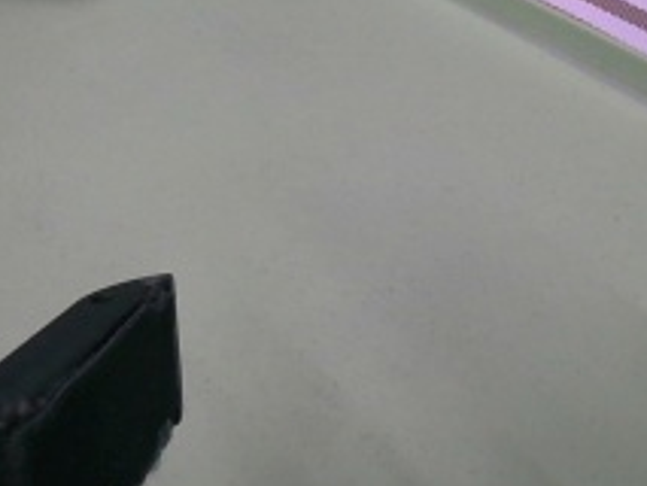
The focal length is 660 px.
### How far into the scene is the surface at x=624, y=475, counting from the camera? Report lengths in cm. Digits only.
12.4

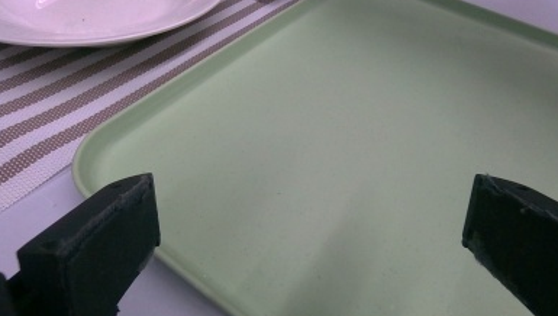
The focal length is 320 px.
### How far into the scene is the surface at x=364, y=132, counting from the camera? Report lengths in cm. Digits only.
21.1

